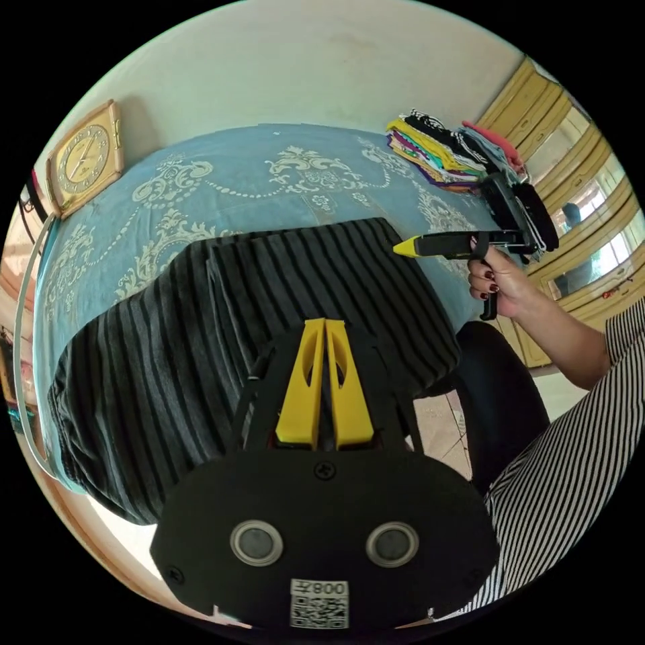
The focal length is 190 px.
Q: Figure out whether the surface at (477, 362) or the surface at (226, 325) is nearer the camera.
A: the surface at (226, 325)
Q: From where the camera is, is the surface at (424, 359) the more distant one compared to the surface at (257, 330)?
A: yes
Q: Give me the range from the camera to the surface at (328, 161).
A: approximately 66.1 cm
Q: What distance separates the surface at (277, 200) from the camera?
A: approximately 51.3 cm
